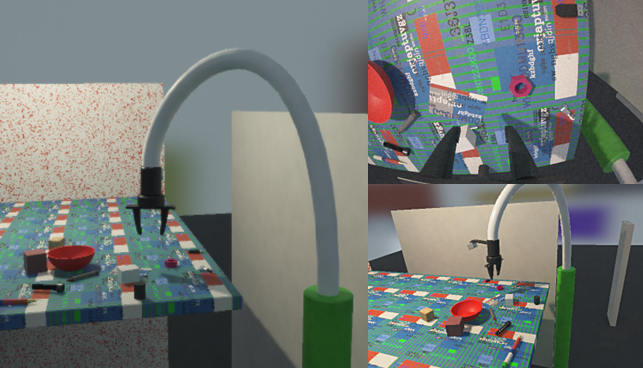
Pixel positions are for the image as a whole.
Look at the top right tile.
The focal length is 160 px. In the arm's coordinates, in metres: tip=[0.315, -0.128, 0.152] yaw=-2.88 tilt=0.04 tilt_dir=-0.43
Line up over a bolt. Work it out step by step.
Bolt: pixel (477, 127)
Going straight down, the gripper lands at: (486, 90)
Offset right in the image ≈ -0.018 m
Offset up in the image ≈ -0.066 m
Image right, in the arm's axes = (cos(yaw), sin(yaw)) = (cos(-2.88), sin(-2.88)) = (-0.966, -0.259)
Image up, in the arm's axes = (-sin(yaw), cos(yaw)) = (0.259, -0.966)
Move = offset right * image right + offset up * image up = -0.018 * (-0.966, -0.259) + (-0.066) * (0.259, -0.966) = (0.000, 0.068) m
Goal = tip + move = (0.315, -0.128) + (0.000, 0.068) = (0.315, -0.060) m
Length of the move = sqrt(0.000^2 + 0.068^2) = 0.068 m
Lined up before the move (within 0.02 m)? 0.068 >= 0.02, so no
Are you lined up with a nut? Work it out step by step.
Nut: pixel (521, 91)
Going straight down, the gripper lands at: (486, 90)
Offset right in the image ≈ 0.048 m
Offset up in the image ≈ 0.001 m
Image right, in the arm's axes = (cos(yaw), sin(yaw)) = (cos(-2.88), sin(-2.88)) = (-0.966, -0.259)
Image up, in the arm's axes = (-sin(yaw), cos(yaw)) = (0.259, -0.966)
Move = offset right * image right + offset up * image up = 0.048 * (-0.966, -0.259) + 0.001 * (0.259, -0.966) = (-0.046, -0.013) m
Goal = tip + move = (0.315, -0.128) + (-0.046, -0.013) = (0.269, -0.141) m
Length of the move = sqrt((-0.046)^2 + (-0.013)^2) = 0.048 m
Lined up (within 0.02 m)? 0.048 >= 0.02, so no
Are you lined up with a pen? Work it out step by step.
Pen: pixel (408, 121)
Going straight down, the gripper lands at: (486, 90)
Offset right in the image ≈ -0.136 m
Offset up in the image ≈ -0.056 m
Image right, in the arm's axes = (cos(yaw), sin(yaw)) = (cos(-2.88), sin(-2.88)) = (-0.966, -0.259)
Image up, in the arm's axes = (-sin(yaw), cos(yaw)) = (0.259, -0.966)
Move = offset right * image right + offset up * image up = -0.136 * (-0.966, -0.259) + (-0.056) * (0.259, -0.966) = (0.117, 0.089) m
Goal = tip + move = (0.315, -0.128) + (0.117, 0.089) = (0.432, -0.039) m
Length of the move = sqrt(0.117^2 + 0.089^2) = 0.147 m
Lined up (within 0.02 m)? 0.147 >= 0.02, so no
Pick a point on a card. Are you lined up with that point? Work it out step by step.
Card: pixel (456, 103)
Going straight down, the gripper lands at: (486, 90)
Offset right in the image ≈ -0.046 m
Offset up in the image ≈ -0.023 m
Image right, in the arm's axes = (cos(yaw), sin(yaw)) = (cos(-2.88), sin(-2.88)) = (-0.966, -0.259)
Image up, in the arm's axes = (-sin(yaw), cos(yaw)) = (0.259, -0.966)
Move = offset right * image right + offset up * image up = -0.046 * (-0.966, -0.259) + (-0.023) * (0.259, -0.966) = (0.038, 0.034) m
Goal = tip + move = (0.315, -0.128) + (0.038, 0.034) = (0.353, -0.094) m
Length of the move = sqrt(0.038^2 + 0.034^2) = 0.051 m
Lined up (within 0.02 m)? 0.051 >= 0.02, so no
